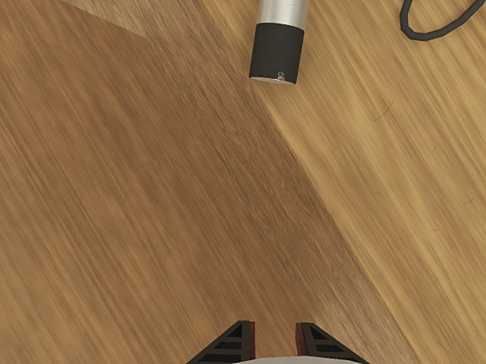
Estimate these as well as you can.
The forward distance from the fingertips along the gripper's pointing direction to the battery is 17 cm.
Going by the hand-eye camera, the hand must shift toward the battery up.
